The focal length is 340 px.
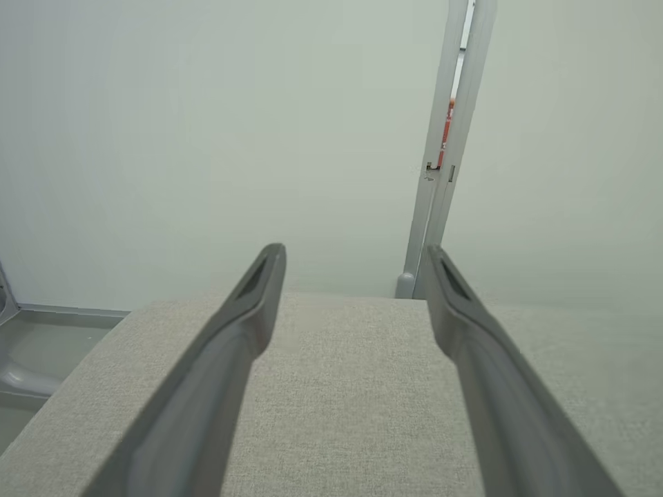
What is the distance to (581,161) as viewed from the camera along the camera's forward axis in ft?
2.140

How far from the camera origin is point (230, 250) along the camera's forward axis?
2.585 ft

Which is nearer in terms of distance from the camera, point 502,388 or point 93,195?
point 502,388

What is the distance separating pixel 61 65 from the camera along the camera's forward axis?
0.615 metres

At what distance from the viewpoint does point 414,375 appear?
1.174 feet

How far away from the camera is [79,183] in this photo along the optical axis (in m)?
0.726

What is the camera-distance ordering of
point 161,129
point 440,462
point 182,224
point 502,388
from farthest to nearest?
point 182,224 → point 161,129 → point 440,462 → point 502,388

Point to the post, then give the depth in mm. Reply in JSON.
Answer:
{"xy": [447, 152], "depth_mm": 663}

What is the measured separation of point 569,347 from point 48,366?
105.9 cm

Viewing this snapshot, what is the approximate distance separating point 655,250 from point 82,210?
4.285ft

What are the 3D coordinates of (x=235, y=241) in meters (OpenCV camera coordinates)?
(-0.218, -0.017, 0.776)

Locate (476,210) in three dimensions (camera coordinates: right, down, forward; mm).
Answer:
(315, -83, 716)

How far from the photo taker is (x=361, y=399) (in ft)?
1.081

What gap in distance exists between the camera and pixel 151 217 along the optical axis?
758mm

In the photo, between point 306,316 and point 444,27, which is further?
point 444,27

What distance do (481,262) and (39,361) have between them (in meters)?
1.080

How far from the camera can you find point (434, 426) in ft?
1.002

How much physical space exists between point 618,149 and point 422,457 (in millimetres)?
720
